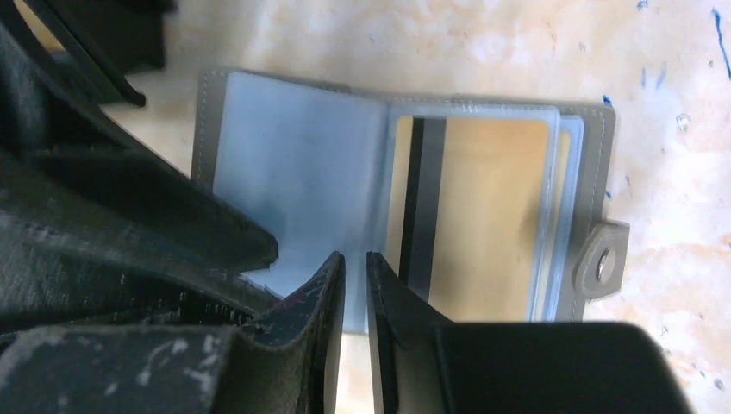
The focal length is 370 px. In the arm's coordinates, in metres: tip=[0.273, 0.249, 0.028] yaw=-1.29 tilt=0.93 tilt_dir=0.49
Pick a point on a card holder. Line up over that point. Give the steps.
Card holder: at (509, 272)
Going straight down, the gripper lands at: (357, 260)
Error right in the picture ≈ 0.057 m
Error up in the picture ≈ -0.003 m
Picture right, in the arm's axes = (cos(yaw), sin(yaw)) = (cos(-1.29), sin(-1.29)) = (0.277, -0.961)
Picture up, in the arm's axes = (-sin(yaw), cos(yaw)) = (0.961, 0.277)
Move = error right * picture right + error up * picture up = 0.057 * (0.277, -0.961) + (-0.003) * (0.961, 0.277) = (0.013, -0.056) m
New position = tip + move = (0.273, 0.249) + (0.013, -0.056) = (0.286, 0.193) m
Distance to move = sqrt(0.013^2 + (-0.056)^2) = 0.057 m
Already lined up (within 0.02 m)? 0.057 >= 0.02, so no
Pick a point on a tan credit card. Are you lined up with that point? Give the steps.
Tan credit card: at (493, 163)
Going straight down, the gripper lands at: (357, 260)
Error right in the picture ≈ 0.052 m
Error up in the picture ≈ 0.037 m
Picture right, in the arm's axes = (cos(yaw), sin(yaw)) = (cos(-1.29), sin(-1.29)) = (0.277, -0.961)
Picture up, in the arm's axes = (-sin(yaw), cos(yaw)) = (0.961, 0.277)
Move = error right * picture right + error up * picture up = 0.052 * (0.277, -0.961) + 0.037 * (0.961, 0.277) = (0.050, -0.040) m
New position = tip + move = (0.273, 0.249) + (0.050, -0.040) = (0.323, 0.209) m
Distance to move = sqrt(0.050^2 + (-0.040)^2) = 0.064 m
Lined up (within 0.02 m)? 0.064 >= 0.02, so no
